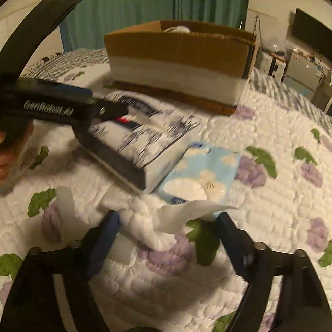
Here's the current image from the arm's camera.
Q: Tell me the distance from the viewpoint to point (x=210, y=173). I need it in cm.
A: ~12.7 centimetres
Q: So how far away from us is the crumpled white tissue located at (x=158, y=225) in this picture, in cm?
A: ~10.2 centimetres
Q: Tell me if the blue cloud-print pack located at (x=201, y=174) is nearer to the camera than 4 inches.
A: no
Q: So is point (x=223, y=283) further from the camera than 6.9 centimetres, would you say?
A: yes
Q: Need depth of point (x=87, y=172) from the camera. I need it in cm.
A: ~15.3 centimetres
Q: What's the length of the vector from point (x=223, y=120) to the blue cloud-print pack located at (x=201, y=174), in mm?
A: ~116 millimetres
